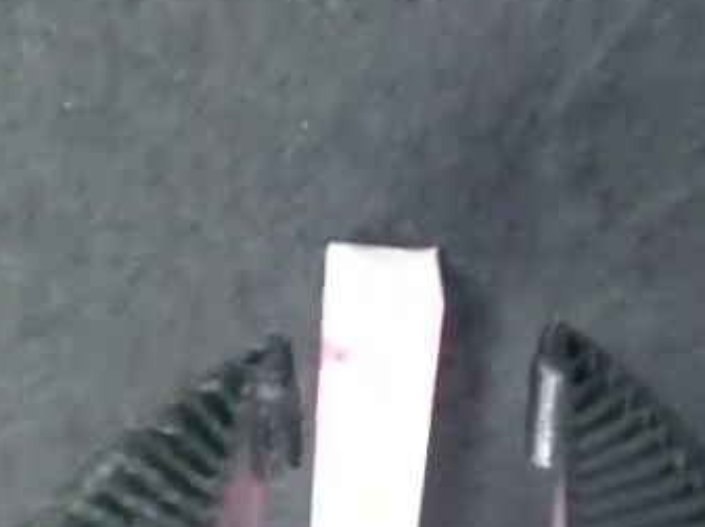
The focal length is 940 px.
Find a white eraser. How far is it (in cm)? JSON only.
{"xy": [371, 431], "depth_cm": 12.7}
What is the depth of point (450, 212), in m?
0.14
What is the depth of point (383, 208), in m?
0.14
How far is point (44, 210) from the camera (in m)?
0.14
